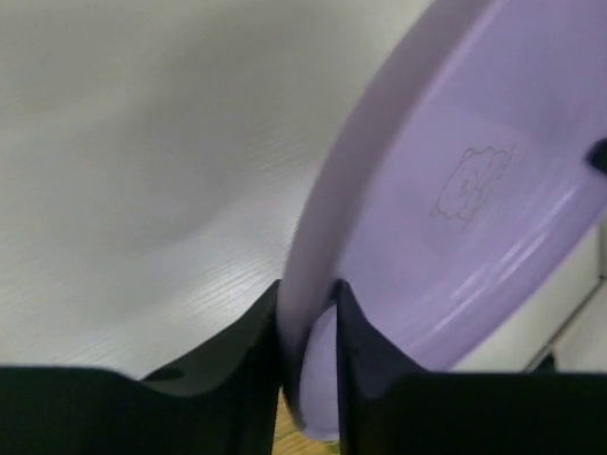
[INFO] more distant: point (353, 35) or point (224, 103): Point (353, 35).
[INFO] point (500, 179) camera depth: 18.7 centimetres.
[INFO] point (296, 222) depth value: 31.9 centimetres.
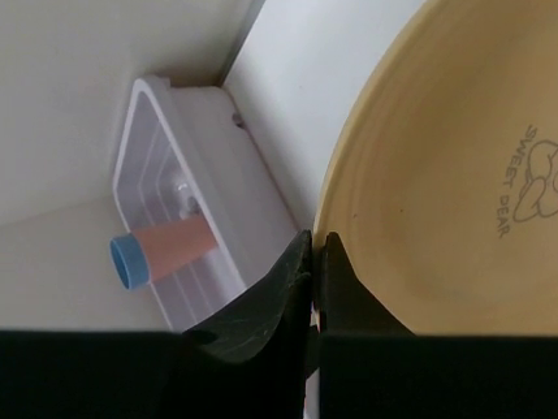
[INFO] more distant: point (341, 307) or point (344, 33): Point (344, 33).
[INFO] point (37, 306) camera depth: 90.4 centimetres.
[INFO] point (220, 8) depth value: 58.9 centimetres.
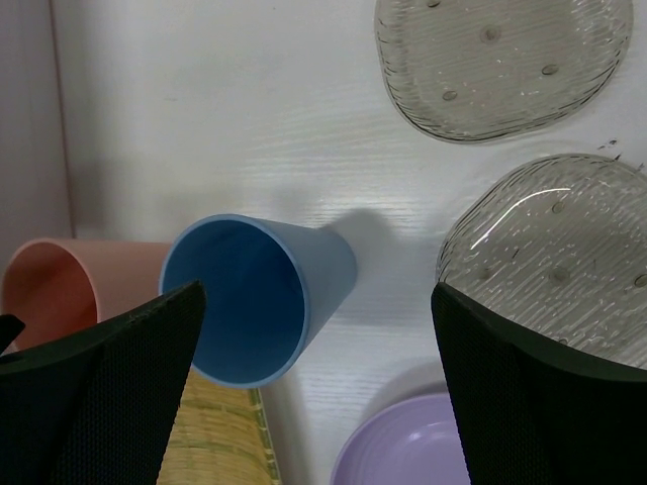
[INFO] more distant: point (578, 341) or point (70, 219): Point (70, 219).
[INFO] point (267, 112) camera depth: 31.9 centimetres.
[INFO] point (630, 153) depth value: 24.0 centimetres.
